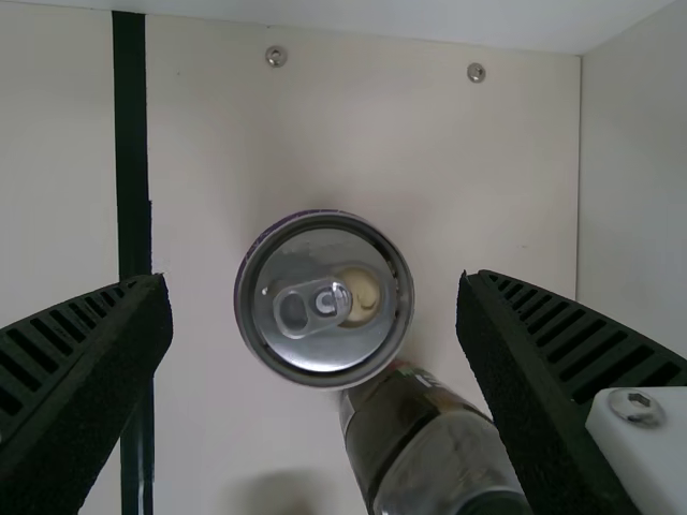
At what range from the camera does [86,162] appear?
0.252 m

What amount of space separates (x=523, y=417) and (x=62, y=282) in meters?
0.268

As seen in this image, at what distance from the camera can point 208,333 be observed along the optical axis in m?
0.269

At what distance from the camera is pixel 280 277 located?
0.419ft

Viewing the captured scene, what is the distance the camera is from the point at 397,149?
28.8cm

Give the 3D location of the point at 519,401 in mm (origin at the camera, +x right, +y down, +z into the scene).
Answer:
(32, 27, 78)

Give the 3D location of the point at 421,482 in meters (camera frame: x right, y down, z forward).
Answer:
(0.029, 0.086, 0.160)

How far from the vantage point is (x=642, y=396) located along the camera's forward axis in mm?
62

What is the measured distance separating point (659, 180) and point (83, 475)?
31.1cm

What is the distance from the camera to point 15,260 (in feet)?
0.809

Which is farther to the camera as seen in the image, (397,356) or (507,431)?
(397,356)

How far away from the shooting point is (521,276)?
1.013 feet

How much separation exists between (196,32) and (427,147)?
0.543 ft

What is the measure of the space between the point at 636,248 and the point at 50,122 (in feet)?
1.218

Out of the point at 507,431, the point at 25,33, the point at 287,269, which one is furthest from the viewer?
the point at 25,33

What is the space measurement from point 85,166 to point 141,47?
80mm

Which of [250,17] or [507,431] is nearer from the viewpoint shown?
[507,431]

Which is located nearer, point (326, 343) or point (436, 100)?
point (326, 343)

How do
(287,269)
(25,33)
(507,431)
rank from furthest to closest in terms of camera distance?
(25,33), (287,269), (507,431)

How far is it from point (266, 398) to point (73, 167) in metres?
0.186

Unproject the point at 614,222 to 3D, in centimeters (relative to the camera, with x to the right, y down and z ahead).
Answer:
(18.5, -2.3, 28.6)

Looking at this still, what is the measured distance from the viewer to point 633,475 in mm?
54

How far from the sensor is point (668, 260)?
0.250 meters
